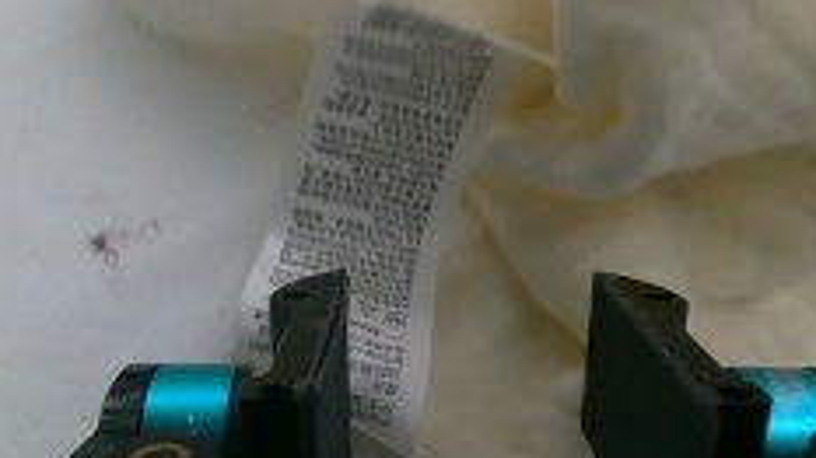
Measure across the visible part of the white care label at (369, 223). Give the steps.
Actual size ≈ 2.5 cm
Edge pixels: (282, 200), (441, 242)
Apparent size = √((441 − 282)² + (242 − 200)²) = 164 px
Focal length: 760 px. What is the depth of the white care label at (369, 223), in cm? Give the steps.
Depth = focal length × actual size ÷ apparent size = 760 × 2.5 ÷ 164 = 11.6 cm
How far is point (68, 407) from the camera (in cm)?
12.3
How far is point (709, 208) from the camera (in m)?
0.125
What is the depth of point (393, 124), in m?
0.112
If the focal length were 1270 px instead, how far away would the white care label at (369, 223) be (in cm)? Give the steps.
Depth = focal length × actual size ÷ apparent size = 1270 × 2.5 ÷ 164 = 19.4 cm
